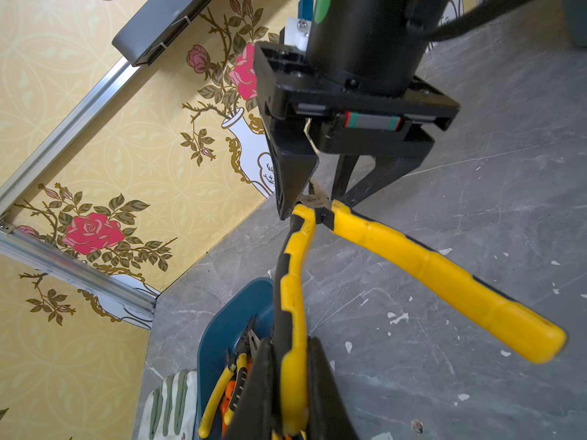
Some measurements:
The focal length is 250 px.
What's the depth to the spot at (527, 183)? (in centimetres) Return JSON.
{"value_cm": 30.7}
Find the distance between the spot at (61, 271) and the camera. (in centimetres) Return JSON.
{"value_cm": 58.2}
Determine whether the spot at (370, 324) is positioned farther from the camera than the yellow pliers @ (425, 266). Return JSON.
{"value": true}
What depth would a depth sensor at the camera report for the spot at (554, 73)? (in centimetres) Return JSON.
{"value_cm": 36.7}
How far off is the spot at (291, 232) from whoever took this picture? (in centimetres) Return JSON.
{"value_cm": 12.3}
